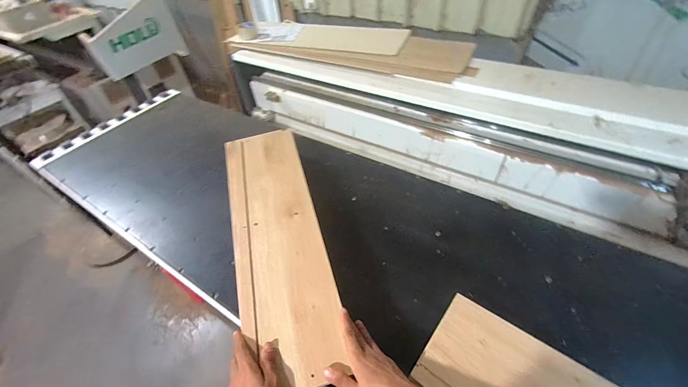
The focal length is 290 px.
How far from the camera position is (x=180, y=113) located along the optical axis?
1.15 m

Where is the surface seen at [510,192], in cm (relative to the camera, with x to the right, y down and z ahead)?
(61.3, -0.3, 106.6)

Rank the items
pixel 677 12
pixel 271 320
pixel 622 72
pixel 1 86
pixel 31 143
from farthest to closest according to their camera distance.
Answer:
pixel 31 143 > pixel 1 86 > pixel 622 72 > pixel 677 12 > pixel 271 320

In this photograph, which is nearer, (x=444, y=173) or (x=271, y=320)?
(x=271, y=320)

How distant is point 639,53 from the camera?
4.155ft

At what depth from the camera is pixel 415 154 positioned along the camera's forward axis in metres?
1.19

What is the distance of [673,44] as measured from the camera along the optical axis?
1.20 meters

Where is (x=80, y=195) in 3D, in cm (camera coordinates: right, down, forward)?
(-81.5, 0.6, 89.8)

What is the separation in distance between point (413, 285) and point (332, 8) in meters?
1.85

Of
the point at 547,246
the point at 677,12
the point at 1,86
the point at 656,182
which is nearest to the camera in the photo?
the point at 547,246

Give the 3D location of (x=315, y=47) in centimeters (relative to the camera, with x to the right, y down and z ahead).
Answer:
(-13.1, -67.0, 132.7)

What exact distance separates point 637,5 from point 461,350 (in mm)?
1593

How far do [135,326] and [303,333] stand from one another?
5.026ft

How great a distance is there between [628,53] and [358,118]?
124.4cm

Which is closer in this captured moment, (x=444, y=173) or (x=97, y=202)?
(x=97, y=202)

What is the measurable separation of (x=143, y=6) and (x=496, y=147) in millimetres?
2181

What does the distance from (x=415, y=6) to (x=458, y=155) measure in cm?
103.0

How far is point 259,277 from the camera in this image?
22.13 inches

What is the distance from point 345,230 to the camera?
755mm

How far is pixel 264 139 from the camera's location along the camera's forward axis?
85.7cm

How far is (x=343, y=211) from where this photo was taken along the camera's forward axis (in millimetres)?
795

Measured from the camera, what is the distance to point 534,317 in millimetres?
593

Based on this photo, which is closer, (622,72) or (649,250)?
(649,250)
